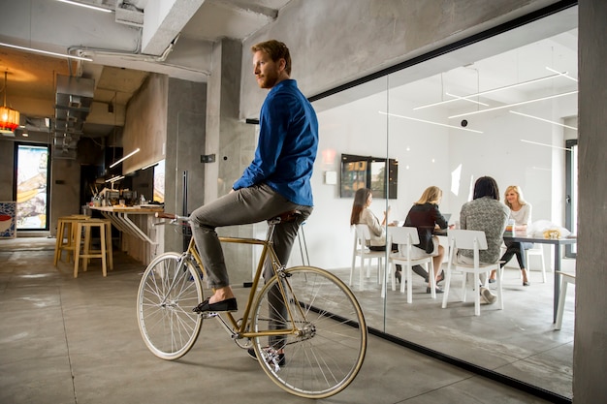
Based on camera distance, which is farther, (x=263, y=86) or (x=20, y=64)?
(x=20, y=64)

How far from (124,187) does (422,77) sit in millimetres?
7508

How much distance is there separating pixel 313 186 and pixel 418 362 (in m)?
1.99

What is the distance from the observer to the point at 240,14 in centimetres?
410

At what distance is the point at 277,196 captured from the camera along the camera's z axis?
1.88 meters

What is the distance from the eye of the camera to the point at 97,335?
8.87 ft

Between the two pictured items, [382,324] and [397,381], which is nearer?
[397,381]

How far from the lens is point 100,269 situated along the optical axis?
555 centimetres

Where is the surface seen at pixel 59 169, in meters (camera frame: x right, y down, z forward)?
(-7.31, -0.99, 12.28)

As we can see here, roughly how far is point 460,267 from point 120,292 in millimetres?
3282

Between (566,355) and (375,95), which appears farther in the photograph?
(375,95)

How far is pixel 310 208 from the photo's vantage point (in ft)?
6.68

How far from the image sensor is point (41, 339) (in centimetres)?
260

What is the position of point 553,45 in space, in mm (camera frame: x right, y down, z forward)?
(1267, -797, 2080)

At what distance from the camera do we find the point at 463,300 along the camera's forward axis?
2.41m

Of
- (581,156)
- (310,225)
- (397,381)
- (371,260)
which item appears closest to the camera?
(581,156)

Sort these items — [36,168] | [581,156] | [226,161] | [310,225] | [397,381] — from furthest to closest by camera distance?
[36,168] → [226,161] → [310,225] → [397,381] → [581,156]

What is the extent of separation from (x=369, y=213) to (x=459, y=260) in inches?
32.7

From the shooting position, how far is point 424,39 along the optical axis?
238 centimetres

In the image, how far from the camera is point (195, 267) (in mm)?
2252

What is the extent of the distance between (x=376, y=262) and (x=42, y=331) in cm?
236

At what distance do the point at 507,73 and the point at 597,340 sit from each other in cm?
144

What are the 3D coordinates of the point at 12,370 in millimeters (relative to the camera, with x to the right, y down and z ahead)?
(-1480, 857, 2082)
